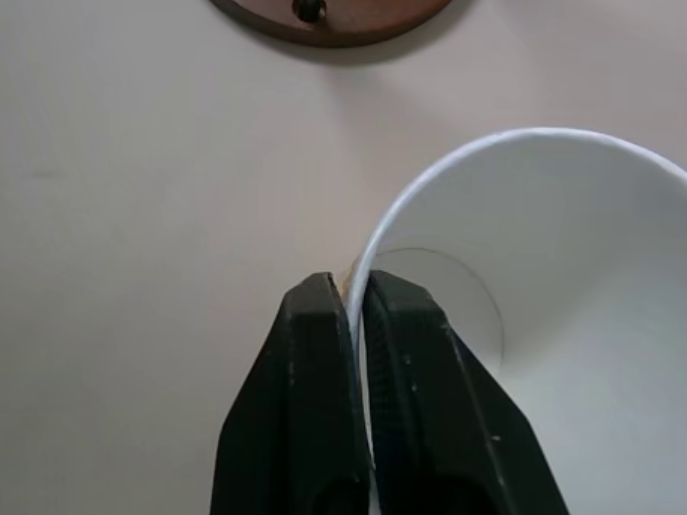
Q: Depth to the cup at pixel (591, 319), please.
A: 0.13 m.
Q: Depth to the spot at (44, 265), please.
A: 0.16 m.
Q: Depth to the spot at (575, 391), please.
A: 0.13 m.
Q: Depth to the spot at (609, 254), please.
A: 0.12 m.
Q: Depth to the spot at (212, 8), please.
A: 0.18 m.
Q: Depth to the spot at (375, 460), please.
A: 0.08 m.
